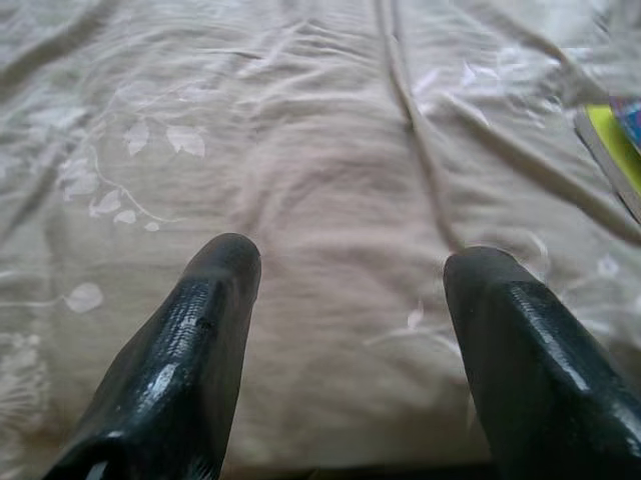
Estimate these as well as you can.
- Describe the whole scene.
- Two dark, shiny gripper fingers reach in from the bottom of the view over a wrinkled beige fabric with a pale leaf and vine pattern. At the right edge, part of a yellow and blue item that looks like a book or a stack of books is visible. The fabric between the fingers is empty.
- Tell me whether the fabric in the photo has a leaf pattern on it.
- Yes, the fabric has pale leaves printed on it.
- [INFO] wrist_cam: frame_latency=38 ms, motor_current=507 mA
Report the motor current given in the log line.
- 507 mA
- Under 0.17 metres from the camera, the spot at (127, 162)? Yes or no?
- No.
- Find which of the point near (617, 140) and the spot at (370, 337) lies farther from the camera. Tell me briefly.
- My answer is the point near (617, 140).
- distance from camera to the spot at (187, 85)? Tell me briefly.
- I'd say 0.38 metres.
